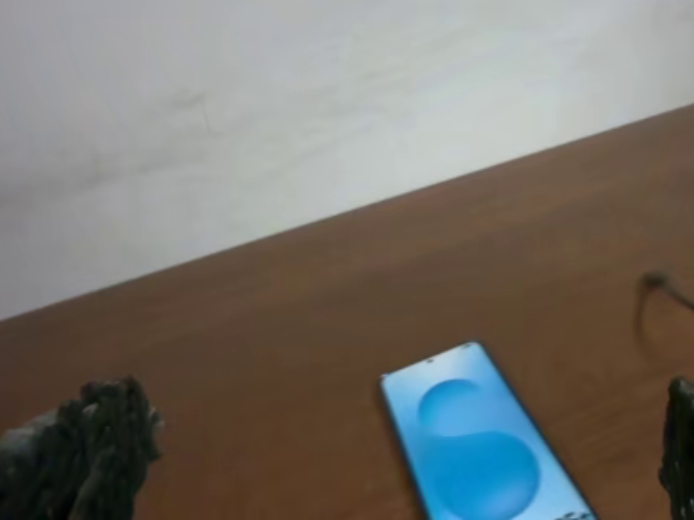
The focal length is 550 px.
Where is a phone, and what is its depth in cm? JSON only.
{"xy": [489, 472], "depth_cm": 28.9}
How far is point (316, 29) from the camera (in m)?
0.561
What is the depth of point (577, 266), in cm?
45.0
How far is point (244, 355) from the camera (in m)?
0.441
